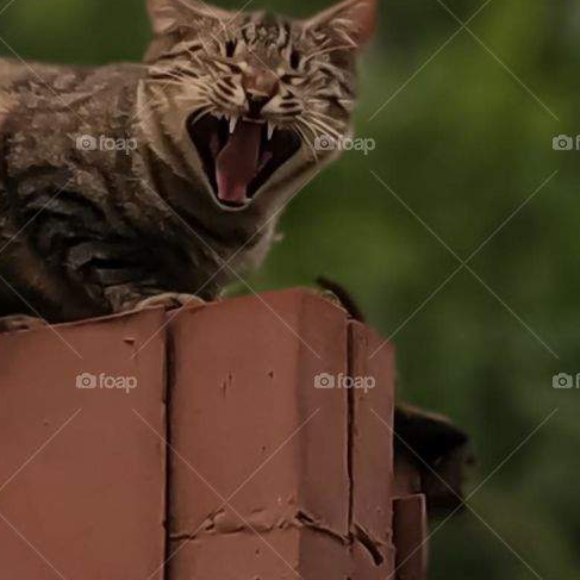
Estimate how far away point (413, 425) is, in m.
3.053
